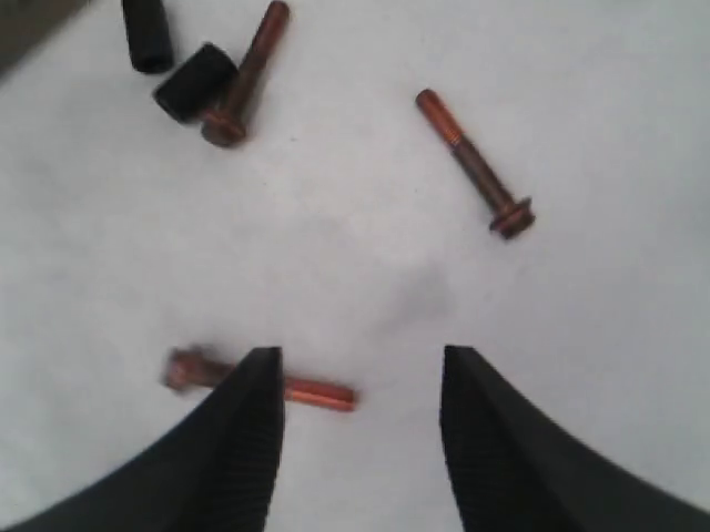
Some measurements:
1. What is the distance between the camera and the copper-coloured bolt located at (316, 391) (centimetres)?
I'd say 21.3 cm.
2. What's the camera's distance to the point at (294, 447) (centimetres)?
Close to 22.1 cm.
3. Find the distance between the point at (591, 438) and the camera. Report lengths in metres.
Around 0.243 m.
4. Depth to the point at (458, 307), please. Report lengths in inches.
It's about 9.5 in away.
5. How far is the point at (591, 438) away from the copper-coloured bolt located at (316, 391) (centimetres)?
My estimate is 12.6 cm.
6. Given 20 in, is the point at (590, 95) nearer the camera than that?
Yes.
